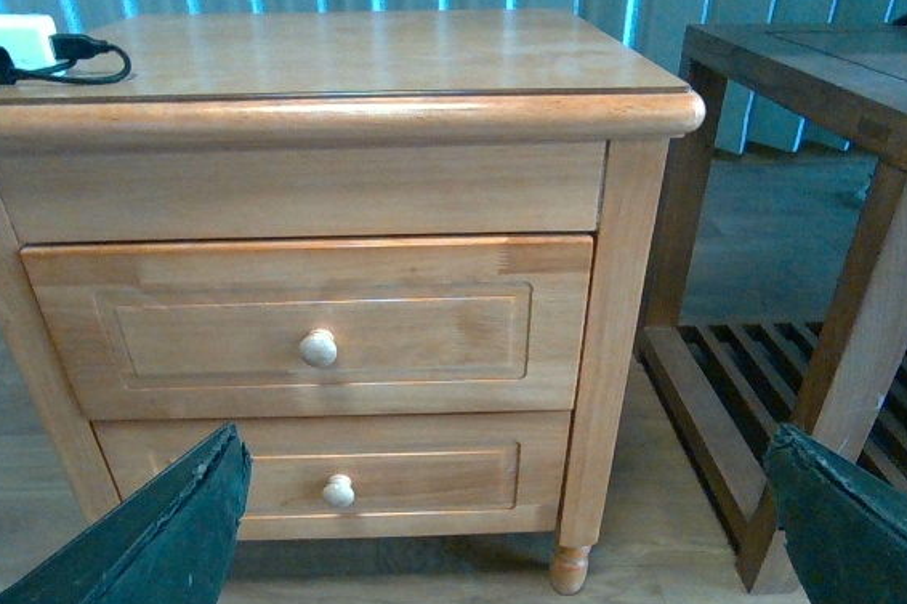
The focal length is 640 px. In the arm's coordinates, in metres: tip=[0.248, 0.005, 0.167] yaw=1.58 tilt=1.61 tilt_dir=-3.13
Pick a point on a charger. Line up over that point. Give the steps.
Charger: at (7, 39)
Spot straight below the gripper: below the image
Gap right in the image: about -0.267 m
Gap up in the image: about 0.327 m
Image right, in the arm's axes = (cos(yaw), sin(yaw)) = (cos(1.58), sin(1.58)) = (-0.009, 1.000)
Image up, in the arm's axes = (-sin(yaw), cos(yaw)) = (-1.000, -0.009)
Move = gap right * image right + gap up * image up = -0.267 * (-0.009, 1.000) + 0.327 * (-1.000, -0.009) = (-0.325, -0.270) m
Goal = tip + move = (0.248, 0.005) + (-0.325, -0.270) = (-0.077, -0.265) m
Length of the move = sqrt((-0.325)^2 + (-0.270)^2) = 0.423 m
Lined up before the move (within 0.02 m)? 0.423 >= 0.02, so no
